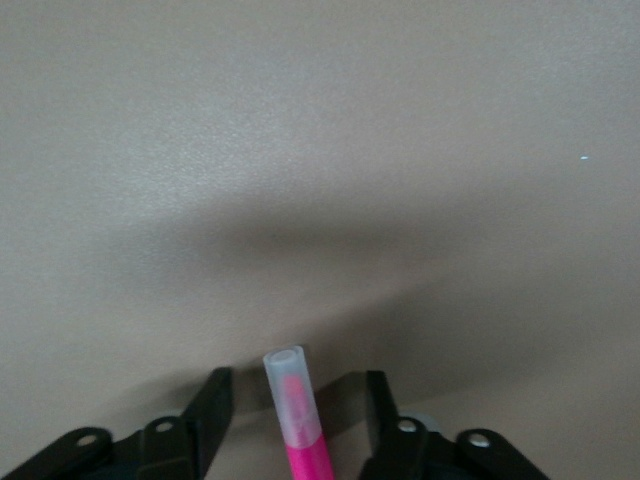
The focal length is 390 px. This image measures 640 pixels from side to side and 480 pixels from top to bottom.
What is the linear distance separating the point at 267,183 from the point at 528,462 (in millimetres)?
110

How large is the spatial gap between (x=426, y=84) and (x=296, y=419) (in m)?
0.127

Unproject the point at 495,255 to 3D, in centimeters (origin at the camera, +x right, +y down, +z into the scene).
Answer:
(6.5, 0.4, 14.5)

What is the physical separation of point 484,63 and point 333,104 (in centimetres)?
5.4

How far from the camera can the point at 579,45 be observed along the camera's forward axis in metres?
0.135

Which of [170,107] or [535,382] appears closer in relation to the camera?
[170,107]

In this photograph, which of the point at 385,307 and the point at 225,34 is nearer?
the point at 225,34

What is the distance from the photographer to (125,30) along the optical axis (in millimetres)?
121

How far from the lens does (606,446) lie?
0.533 ft

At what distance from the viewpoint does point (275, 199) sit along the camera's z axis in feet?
0.442

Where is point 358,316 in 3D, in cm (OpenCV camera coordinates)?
(1.3, 2.7, 14.5)

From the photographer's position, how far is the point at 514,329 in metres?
0.151

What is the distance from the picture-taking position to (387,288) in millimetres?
144

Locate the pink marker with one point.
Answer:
[297,415]

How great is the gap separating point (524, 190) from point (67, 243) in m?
0.162

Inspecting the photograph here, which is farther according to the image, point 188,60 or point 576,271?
point 576,271

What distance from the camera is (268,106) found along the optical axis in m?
0.129

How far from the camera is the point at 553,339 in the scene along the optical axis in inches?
6.02
